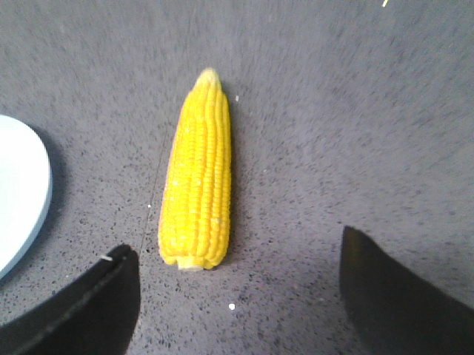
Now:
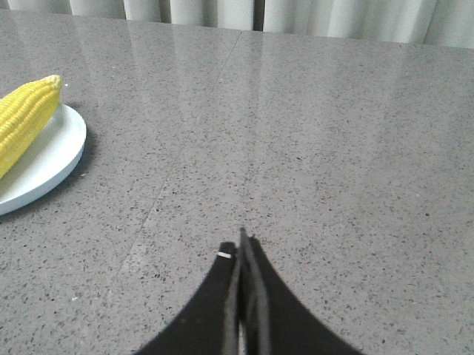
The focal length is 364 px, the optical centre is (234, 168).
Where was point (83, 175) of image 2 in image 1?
[59, 211]
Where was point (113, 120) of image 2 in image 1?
[77, 120]
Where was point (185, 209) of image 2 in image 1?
hidden
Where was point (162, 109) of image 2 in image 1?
[130, 92]
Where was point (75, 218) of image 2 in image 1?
[64, 274]
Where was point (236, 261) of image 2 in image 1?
on the gripper
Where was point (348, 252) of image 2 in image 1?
hidden
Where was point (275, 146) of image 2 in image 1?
[269, 132]
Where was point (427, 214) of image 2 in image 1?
[450, 212]
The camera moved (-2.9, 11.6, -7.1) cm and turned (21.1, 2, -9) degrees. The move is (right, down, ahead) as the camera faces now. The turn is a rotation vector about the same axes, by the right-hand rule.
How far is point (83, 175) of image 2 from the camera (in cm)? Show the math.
In image 1: (59, 211)
Lens distortion: small
With the camera's turn undone = (59, 211) rotated by (-21.1, -2, 9) degrees = (7, 327)
Parallax in y = 327 - 175 = 152 px
Pixels from centre = 327 - 168 = 159 px
Depth = (focal length * move down - pixels from centre * move ahead) / parallax = (364 * 11.6 - 159 * (-7.1)) / 152 = (4222.4 - (-1128.9)) / 152 = 5351.3 / 152 = 35.2 cm
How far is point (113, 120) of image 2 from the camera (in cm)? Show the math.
In image 1: (77, 120)
Lens distortion: small
With the camera's turn undone = (77, 120) rotated by (-21.1, -2, 9) degrees = (59, 230)
Parallax in y = 230 - 120 = 110 px
Pixels from centre = 230 - 168 = 62 px
Depth = (focal length * move down - pixels from centre * move ahead) / parallax = (364 * 11.6 - 62 * (-7.1)) / 110 = (4222.4 - (-440.2)) / 110 = 4662.6 / 110 = 42.4 cm
